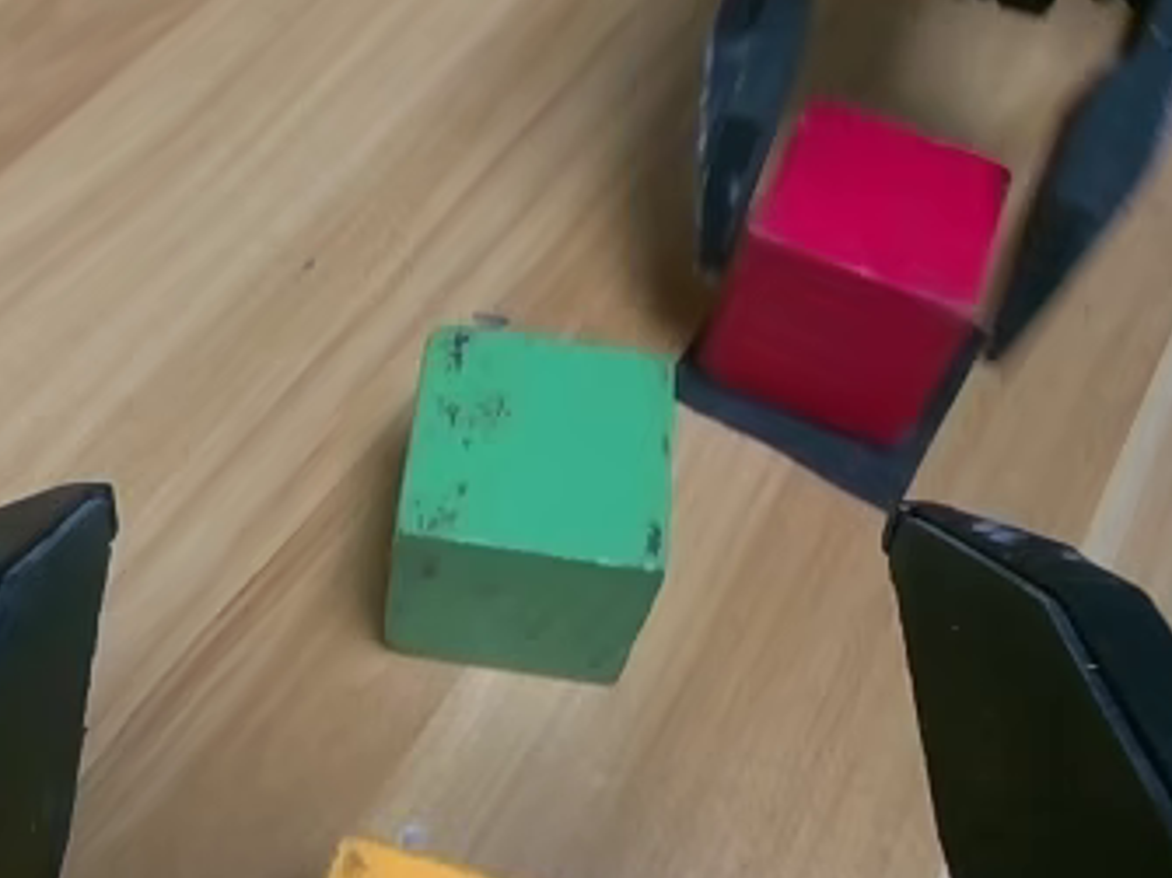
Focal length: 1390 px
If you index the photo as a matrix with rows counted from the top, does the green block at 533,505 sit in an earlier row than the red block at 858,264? No
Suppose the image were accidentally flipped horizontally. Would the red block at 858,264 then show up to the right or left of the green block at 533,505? Left
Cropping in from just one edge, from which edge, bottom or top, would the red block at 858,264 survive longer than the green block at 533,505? Bottom
